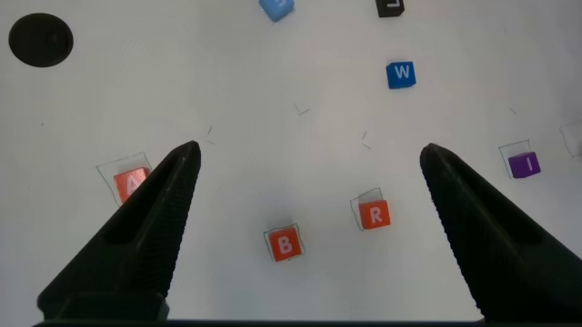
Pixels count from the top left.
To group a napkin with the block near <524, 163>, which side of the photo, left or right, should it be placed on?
right
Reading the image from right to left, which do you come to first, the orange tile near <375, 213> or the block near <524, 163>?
the block
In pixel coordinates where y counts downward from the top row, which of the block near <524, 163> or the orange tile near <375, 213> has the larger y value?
the orange tile
